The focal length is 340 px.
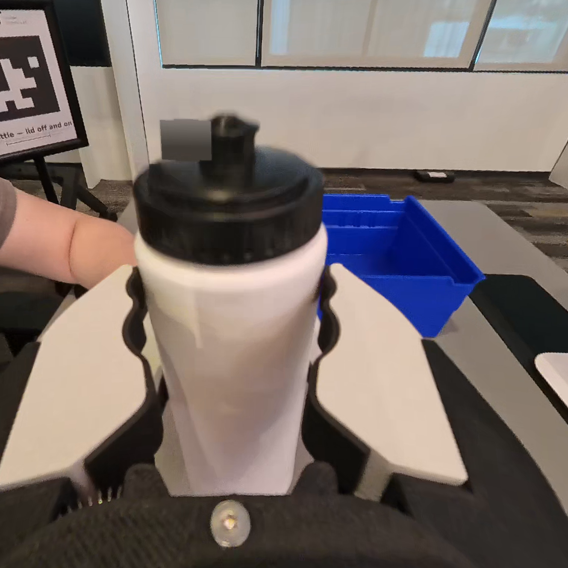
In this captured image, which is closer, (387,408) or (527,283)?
(387,408)

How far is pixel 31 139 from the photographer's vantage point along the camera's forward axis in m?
0.740

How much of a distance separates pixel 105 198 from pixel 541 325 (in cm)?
259.6

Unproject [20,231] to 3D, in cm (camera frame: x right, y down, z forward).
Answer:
(-31.0, -6.1, 36.1)

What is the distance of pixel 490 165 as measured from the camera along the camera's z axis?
3.136m

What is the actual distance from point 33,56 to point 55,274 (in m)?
0.611

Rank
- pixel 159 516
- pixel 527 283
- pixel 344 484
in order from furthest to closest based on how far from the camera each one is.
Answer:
pixel 527 283
pixel 344 484
pixel 159 516

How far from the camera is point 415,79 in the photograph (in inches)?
105.61

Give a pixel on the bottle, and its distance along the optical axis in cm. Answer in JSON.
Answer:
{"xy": [234, 352], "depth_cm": 11.7}

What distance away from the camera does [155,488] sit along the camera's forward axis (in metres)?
0.055

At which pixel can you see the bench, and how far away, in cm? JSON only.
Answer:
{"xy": [488, 242], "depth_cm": 67.0}

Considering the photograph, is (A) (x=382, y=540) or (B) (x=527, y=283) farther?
(B) (x=527, y=283)

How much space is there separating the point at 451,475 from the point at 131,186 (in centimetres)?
292.6

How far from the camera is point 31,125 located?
2.393 ft

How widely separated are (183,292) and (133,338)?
20mm

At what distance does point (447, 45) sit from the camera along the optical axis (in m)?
2.640

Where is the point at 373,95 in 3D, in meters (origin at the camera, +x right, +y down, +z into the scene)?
(0.635, -1.416, 2.711)

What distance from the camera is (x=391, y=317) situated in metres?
0.104

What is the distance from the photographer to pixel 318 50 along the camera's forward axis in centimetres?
254.6
